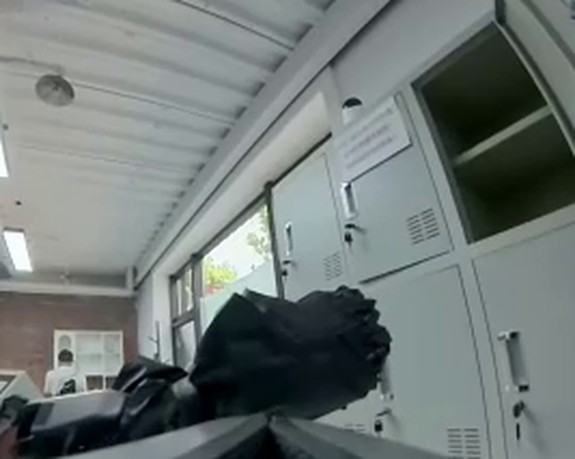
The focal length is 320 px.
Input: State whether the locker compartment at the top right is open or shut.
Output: The locker compartment at the top right is open.
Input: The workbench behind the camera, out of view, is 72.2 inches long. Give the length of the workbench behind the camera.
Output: 72.2 inches
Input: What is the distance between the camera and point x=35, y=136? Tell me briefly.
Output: In camera coordinates, point x=35, y=136 has a depth of 201.6 cm.
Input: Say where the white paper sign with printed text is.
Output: The paper sign is on the front of an upper locker door.
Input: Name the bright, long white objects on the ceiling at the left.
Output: Ceiling lights
